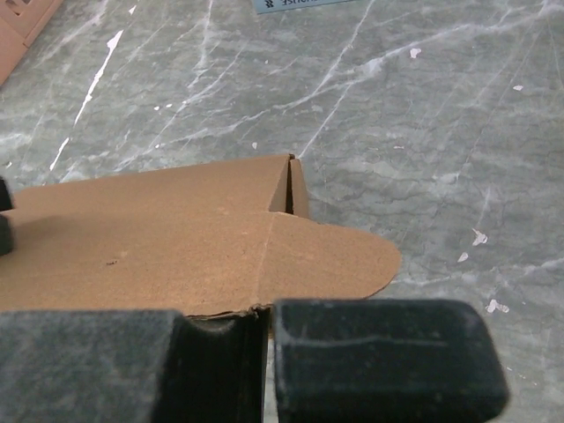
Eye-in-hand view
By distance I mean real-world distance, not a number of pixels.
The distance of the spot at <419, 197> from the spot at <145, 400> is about 22.1 centimeters.
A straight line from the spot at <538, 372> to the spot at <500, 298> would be 4.2 centimeters long.
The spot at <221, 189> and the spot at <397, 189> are 13.2 centimeters apart.
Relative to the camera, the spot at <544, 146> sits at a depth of 22.6 centimeters.
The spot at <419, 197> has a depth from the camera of 22.9 centimeters.
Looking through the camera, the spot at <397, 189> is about 23.3 centimeters away.
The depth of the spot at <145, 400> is 3.3 centimeters.
